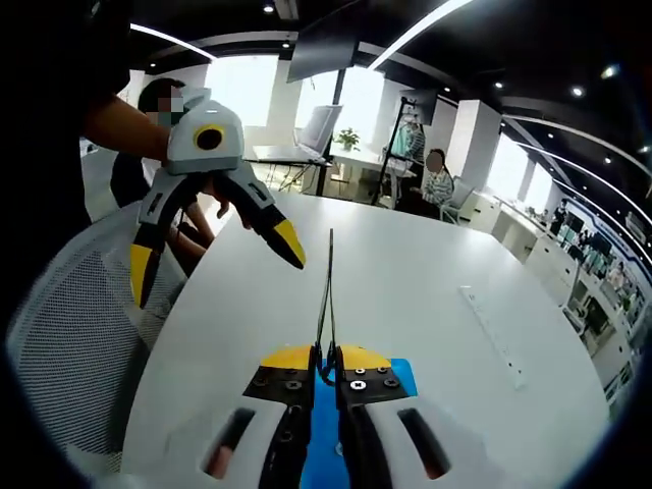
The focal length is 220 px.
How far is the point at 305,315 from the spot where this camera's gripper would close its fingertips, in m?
0.197

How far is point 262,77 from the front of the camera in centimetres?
319.1

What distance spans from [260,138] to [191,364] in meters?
4.659

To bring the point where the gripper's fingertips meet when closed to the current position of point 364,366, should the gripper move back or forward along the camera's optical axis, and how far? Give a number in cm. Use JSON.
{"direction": "back", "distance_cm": 4.2}

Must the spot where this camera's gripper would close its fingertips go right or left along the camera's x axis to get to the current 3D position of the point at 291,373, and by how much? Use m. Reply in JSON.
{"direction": "left", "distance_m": 0.018}

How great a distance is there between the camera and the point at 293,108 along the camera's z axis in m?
3.640

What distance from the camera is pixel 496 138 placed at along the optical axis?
291.6 centimetres

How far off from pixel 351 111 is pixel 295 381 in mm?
4316

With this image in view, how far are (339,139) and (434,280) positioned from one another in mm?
3032

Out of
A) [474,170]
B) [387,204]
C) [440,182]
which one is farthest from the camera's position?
[474,170]

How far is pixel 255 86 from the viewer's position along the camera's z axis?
327.7 centimetres

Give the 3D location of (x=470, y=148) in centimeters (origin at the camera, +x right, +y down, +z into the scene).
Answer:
(269.7, -192.1, 307.8)

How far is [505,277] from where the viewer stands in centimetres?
54.7

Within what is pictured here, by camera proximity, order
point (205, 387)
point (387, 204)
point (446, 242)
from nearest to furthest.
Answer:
point (205, 387) → point (446, 242) → point (387, 204)

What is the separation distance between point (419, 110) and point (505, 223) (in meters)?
2.177

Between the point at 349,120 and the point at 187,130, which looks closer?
the point at 187,130

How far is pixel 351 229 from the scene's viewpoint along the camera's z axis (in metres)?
0.600

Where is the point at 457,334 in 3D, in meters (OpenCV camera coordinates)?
(0.240, 0.156, 0.322)

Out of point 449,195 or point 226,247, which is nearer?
point 226,247

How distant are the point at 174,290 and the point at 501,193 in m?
5.498

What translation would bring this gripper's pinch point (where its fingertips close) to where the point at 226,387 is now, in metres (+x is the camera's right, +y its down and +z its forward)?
(-0.119, 0.096, 0.066)

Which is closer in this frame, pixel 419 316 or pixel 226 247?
pixel 419 316

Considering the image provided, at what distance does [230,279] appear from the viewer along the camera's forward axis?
34.5 centimetres

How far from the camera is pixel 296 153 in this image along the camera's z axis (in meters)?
0.888

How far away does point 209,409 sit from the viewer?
0.161 m

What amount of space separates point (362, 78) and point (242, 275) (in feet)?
14.573

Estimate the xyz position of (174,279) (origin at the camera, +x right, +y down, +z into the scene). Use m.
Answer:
(-0.253, 0.049, 0.291)
